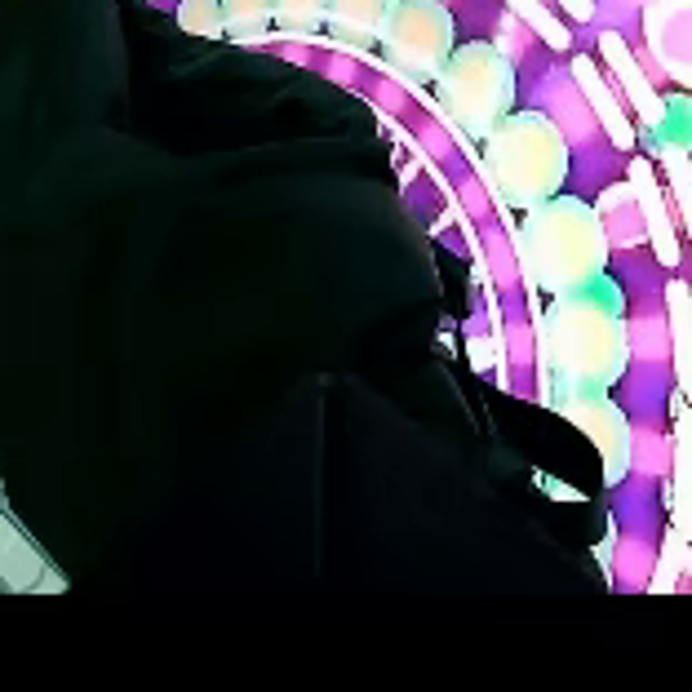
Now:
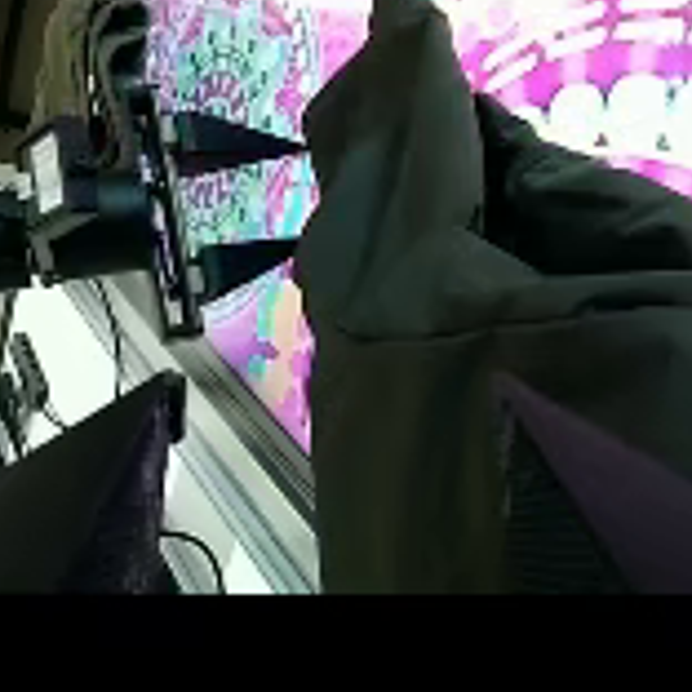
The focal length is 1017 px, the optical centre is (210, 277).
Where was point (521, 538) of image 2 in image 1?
on the gripper
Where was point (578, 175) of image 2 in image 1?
[216, 61]
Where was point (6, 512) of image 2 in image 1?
on the gripper
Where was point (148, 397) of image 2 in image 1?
on the gripper
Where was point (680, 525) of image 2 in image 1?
on the gripper
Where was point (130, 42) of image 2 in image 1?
out of view
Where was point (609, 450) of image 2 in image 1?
on the gripper
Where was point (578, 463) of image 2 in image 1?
on the gripper
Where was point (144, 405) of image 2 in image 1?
on the gripper
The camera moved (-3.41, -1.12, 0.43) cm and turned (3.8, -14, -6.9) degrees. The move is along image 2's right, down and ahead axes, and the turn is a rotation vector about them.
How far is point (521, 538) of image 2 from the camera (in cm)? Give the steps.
Same point in image 1: it moves with the camera, so can't triangulate
Depth by eye: about 14.7 cm
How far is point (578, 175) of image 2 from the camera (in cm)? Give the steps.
Same point in image 1: (216, 61)
Lens distortion: small
With the camera's turn undone = (216, 61) rotated by (-3.8, 14, 6.9) degrees = (491, 142)
Shift in x = 491 - 578 = -87 px
Pixels from centre = 491 - 210 = 281 px
Depth = (focal length * move right - pixels from centre * move ahead) / shift = (1017 * (-3.41) - 281 * 0.43) / (-87) = (-3467.97 - 120.83) / (-87) = -3588.8 / (-87) = 41.3 cm
